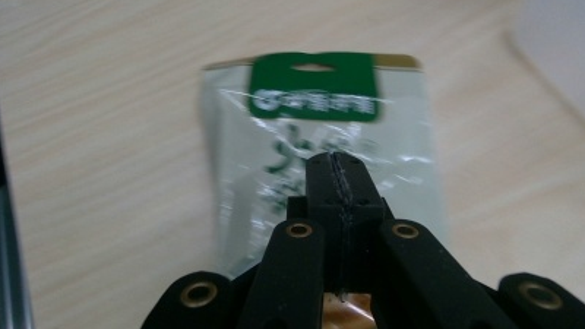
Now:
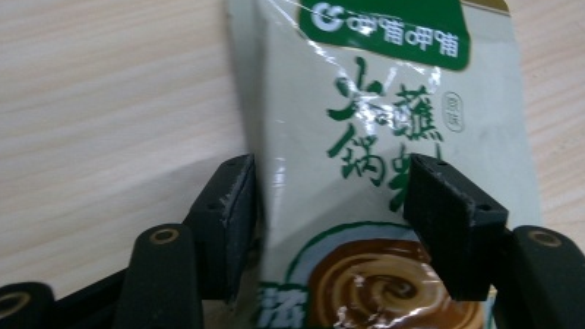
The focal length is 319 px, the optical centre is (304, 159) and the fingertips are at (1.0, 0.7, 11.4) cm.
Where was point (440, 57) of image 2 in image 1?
[358, 115]
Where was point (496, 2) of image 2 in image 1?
[409, 62]
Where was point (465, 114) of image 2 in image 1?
[381, 156]
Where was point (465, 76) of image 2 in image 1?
[380, 126]
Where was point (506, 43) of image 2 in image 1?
[416, 94]
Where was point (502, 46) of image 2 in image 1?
[412, 97]
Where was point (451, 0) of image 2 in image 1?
[366, 69]
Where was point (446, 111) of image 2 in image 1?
[363, 158]
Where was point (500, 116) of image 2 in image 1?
[411, 153]
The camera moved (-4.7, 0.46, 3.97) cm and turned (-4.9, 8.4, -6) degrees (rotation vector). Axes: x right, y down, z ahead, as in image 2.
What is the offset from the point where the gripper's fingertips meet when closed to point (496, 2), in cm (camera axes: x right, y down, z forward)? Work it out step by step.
Match in image 1: (409, 62)
Lens distortion: small
Without the rotation = (409, 62) rotated by (4.9, -8.4, 6) degrees = (372, 45)
Shift in x = 372 − 496 = -124 px
Pixels from centre = 372 − 304 = 68 px
Depth = (focal length × move right − pixels from centre × move ahead) ÷ shift = (319 × (-4.7) − 68 × 3.97) ÷ (-124) = (-1499.3 − 269.96) ÷ (-124) = -1769.26 ÷ (-124) = 14.3 cm
Right of the camera ≈ 8.7 cm
Down from the camera ≈ -7.2 cm
Offset = (right, down, depth) − fingertips = (8.7, -7.2, 14.3) − (1.0, 0.7, 11.4) = (7.7, -7.9, 2.9) cm
Would the fingertips close on that exact spot? no
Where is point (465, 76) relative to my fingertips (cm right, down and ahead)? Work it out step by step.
Match in image 1: (380, 126)
Lens distortion: small
Without the rotation = (380, 126) rotated by (4.9, -8.4, 6) degrees = (337, 105)
Shift in x = 337 − 465 = -128 px
Pixels from centre = 337 − 304 = 33 px
Depth = (focal length × move right − pixels from centre × move ahead) ÷ shift = (319 × (-4.7) − 33 × 3.97) ÷ (-128) = (-1499.3 − 131.01) ÷ (-128) = -1630.31 ÷ (-128) = 12.7 cm
Right of the camera = (x − centre x) × depth ÷ focal length = (465 − 304) × 12.7 ÷ 319 = 6.4 cm
Down from the camera = (y − centre y) × depth ÷ focal length = (76 − 159) × 12.7 ÷ 319 = -3.3 cm
Offset = (right, down, depth) − fingertips = (6.4, -3.3, 12.7) − (1.0, 0.7, 11.4) = (5.4, -4.0, 1.3) cm
Would the fingertips close on that exact spot? no
